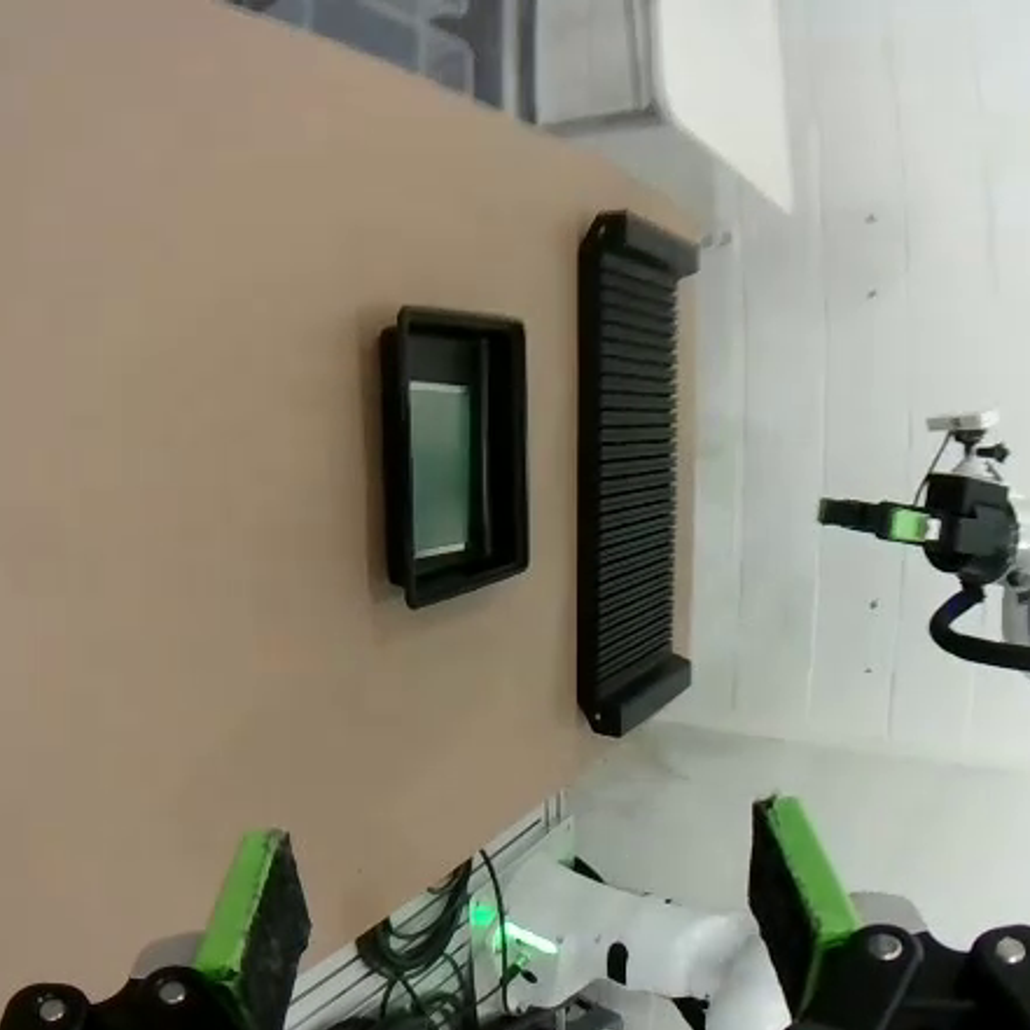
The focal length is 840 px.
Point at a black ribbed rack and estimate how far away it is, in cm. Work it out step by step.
Position in the image: (631, 262)
Edge pixels: (635, 725), (639, 218)
Size in the image = √((639 - 635)² + (725 - 218)²) = 507 px
Actual size ≈ 47.4 cm
Depth = focal length × actual size / size in the image = 840 × 47.4 / 507 = 78.5 cm
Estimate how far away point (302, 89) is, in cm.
42.6
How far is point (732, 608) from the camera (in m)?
2.00
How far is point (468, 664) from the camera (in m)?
0.63
